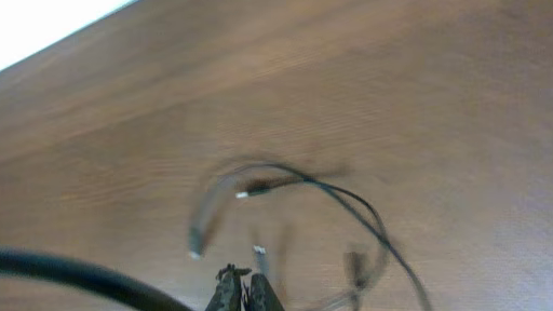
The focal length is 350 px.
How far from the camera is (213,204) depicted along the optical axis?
1.298 ft

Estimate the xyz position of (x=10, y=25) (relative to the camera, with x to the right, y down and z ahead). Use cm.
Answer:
(-35.8, -17.6, 44.3)

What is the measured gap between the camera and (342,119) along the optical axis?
34.2 centimetres

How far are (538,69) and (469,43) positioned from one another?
5.3 centimetres

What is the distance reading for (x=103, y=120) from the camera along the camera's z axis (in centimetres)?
46.3

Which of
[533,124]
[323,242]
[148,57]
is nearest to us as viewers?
[533,124]

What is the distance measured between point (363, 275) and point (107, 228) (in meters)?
0.34

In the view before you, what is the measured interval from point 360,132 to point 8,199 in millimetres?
575

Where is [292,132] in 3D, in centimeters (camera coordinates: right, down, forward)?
(1.5, -2.4, 36.2)

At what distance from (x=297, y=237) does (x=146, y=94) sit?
0.845 feet

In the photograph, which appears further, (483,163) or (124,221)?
(124,221)

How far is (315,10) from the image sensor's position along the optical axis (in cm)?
35.3

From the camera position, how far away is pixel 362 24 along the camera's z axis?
33.6 cm

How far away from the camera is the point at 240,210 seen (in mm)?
383

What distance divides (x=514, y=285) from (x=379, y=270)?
10.2cm

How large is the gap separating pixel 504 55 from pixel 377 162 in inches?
5.11

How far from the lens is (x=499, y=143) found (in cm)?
29.5

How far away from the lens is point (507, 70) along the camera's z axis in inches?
11.59

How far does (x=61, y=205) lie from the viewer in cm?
49.6

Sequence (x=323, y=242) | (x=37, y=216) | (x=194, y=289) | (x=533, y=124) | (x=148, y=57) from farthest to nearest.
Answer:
(x=37, y=216)
(x=148, y=57)
(x=194, y=289)
(x=323, y=242)
(x=533, y=124)

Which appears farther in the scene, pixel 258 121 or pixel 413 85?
pixel 258 121

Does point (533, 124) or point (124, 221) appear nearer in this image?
point (533, 124)

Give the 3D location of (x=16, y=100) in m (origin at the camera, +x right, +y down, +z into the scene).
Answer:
(-0.425, -0.090, 0.539)
